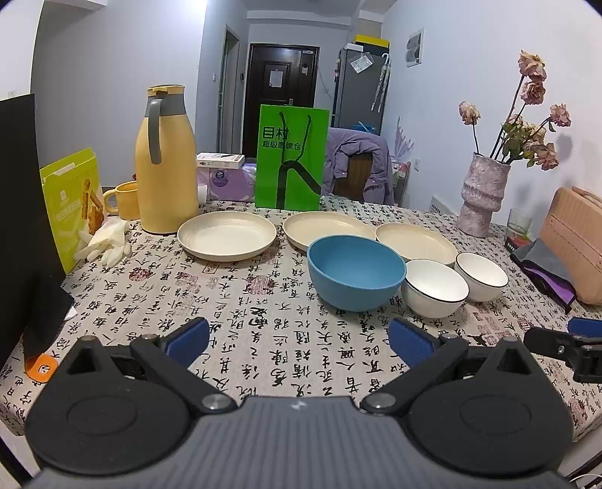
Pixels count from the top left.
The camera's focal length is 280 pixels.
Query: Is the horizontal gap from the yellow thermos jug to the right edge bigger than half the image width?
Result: yes
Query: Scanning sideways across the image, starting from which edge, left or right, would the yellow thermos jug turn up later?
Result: right
